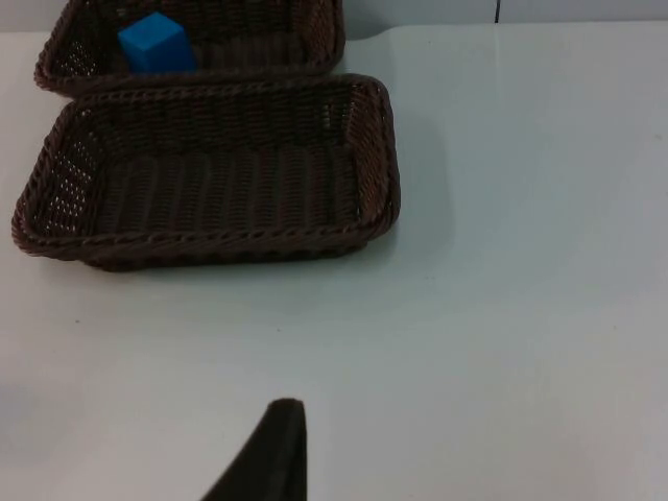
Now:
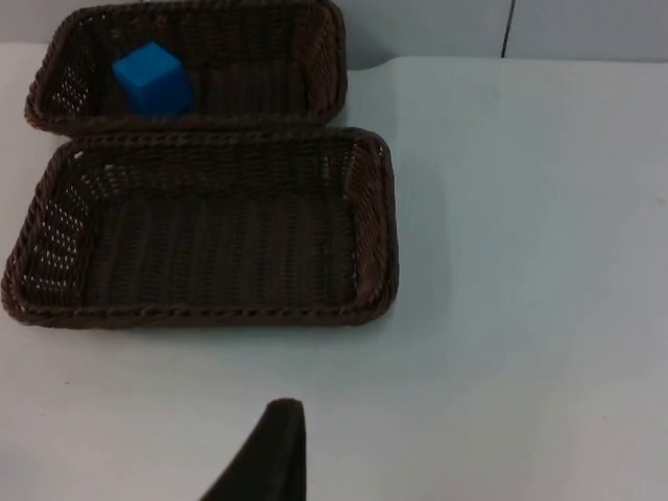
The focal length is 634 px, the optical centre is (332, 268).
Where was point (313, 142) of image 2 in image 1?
[313, 89]
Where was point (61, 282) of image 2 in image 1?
[70, 227]
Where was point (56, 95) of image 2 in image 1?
[64, 64]
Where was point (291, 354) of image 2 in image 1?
[297, 286]
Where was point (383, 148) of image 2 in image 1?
[381, 89]
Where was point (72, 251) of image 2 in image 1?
[81, 200]
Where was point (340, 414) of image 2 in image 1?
[348, 336]
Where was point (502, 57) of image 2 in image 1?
[496, 23]
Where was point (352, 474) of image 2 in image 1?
[361, 388]
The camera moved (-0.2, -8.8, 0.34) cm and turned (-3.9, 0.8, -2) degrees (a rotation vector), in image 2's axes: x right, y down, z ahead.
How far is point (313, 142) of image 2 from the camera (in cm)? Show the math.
Same point in image 1: (313, 89)
Lens distortion: small
With the camera's turn undone = (313, 89) rotated by (3.9, -0.8, 2) degrees = (311, 41)
Disparity in y = 41 - 142 = -101 px
Pixels from centre = 41 - 268 = -227 px
Depth = (focal length × move down - pixels from centre × move ahead) / disparity = (634 × (-8.8) - (-227) × 0.34) / (-101) = (-5579.2 - (-77.18)) / (-101) = -5502.02 / (-101) = 54.5 cm
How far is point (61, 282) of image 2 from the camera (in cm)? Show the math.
Same point in image 1: (70, 227)
Lens distortion: small
With the camera's turn undone = (70, 227) rotated by (3.9, -0.8, 2) degrees = (60, 174)
Disparity in y = 174 - 282 = -108 px
Pixels from centre = 174 - 268 = -94 px
Depth = (focal length × move down - pixels from centre × move ahead) / disparity = (634 × (-8.8) - (-94) × 0.34) / (-108) = (-5579.2 - (-31.96)) / (-108) = -5547.24 / (-108) = 51.4 cm
